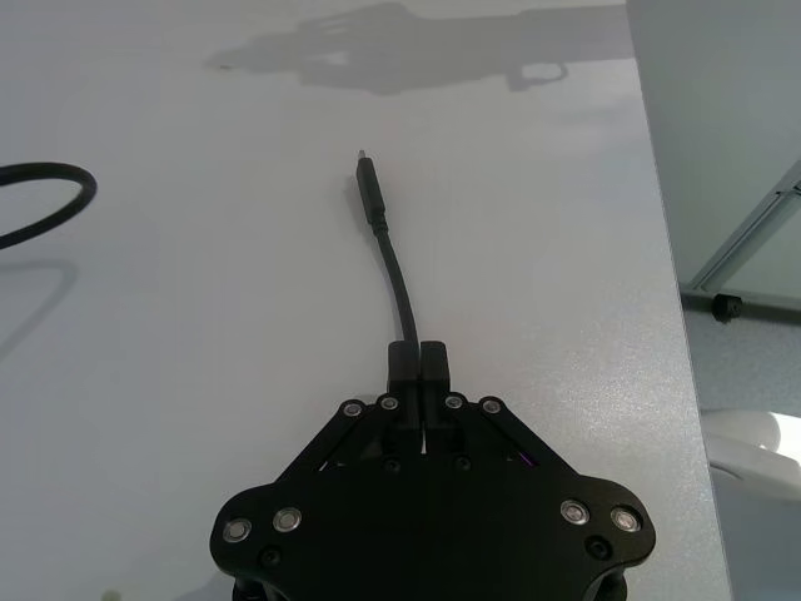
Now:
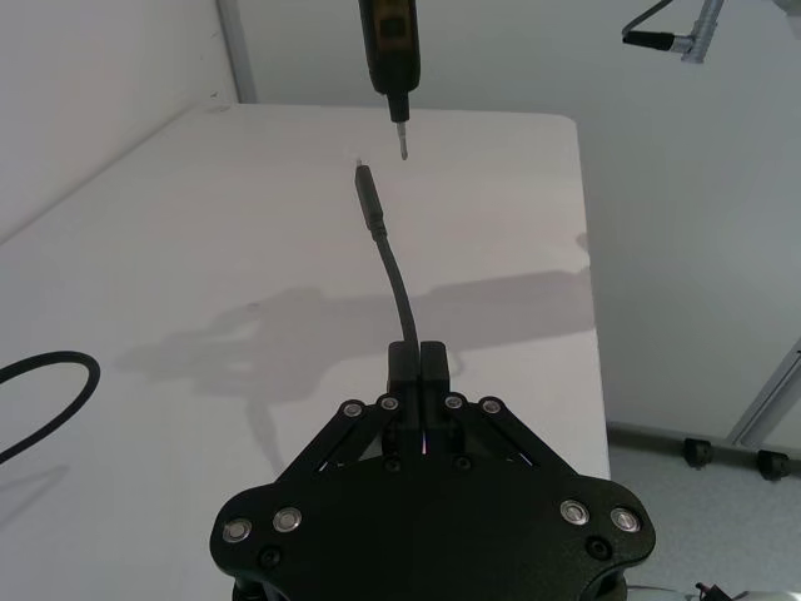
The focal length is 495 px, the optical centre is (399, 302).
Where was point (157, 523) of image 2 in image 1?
[138, 292]
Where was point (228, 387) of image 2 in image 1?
[207, 153]
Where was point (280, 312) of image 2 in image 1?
[262, 75]
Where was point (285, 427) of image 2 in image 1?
[284, 193]
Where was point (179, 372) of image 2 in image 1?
[142, 138]
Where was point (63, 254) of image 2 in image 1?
out of view
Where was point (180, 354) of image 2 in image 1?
[140, 120]
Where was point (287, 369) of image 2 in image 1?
[278, 134]
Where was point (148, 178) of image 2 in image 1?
out of view
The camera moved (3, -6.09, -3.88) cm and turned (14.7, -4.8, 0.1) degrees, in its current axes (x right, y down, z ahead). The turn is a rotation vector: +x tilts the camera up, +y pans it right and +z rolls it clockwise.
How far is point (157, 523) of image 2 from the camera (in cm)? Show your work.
Match in image 1: (138, 292)
Lens distortion: small
Corrected for the turn = (138, 292) rotated by (-14.7, 4.8, -0.1) degrees = (183, 420)
Shift in y = 420 - 523 = -103 px
Pixels from centre = 420 - 302 = 118 px
Depth = (focal length · move down - pixels from centre · move ahead) / shift = (495 · (-6.09) - 118 · (-3.88)) / (-103) = (-3014.55 - (-457.84)) / (-103) = -2556.71 / (-103) = 24.8 cm
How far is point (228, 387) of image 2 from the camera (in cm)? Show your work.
Match in image 1: (207, 153)
Lens distortion: small
Corrected for the turn = (207, 153) rotated by (-14.7, 4.8, -0.1) degrees = (260, 287)
Shift in y = 287 - 387 = -100 px
Pixels from centre = 287 - 302 = -15 px
Depth = (focal length · move down - pixels from centre · move ahead) / shift = (495 · (-6.09) - (-15) · (-3.88)) / (-100) = (-3014.55 - 58.2) / (-100) = -3072.75 / (-100) = 30.7 cm
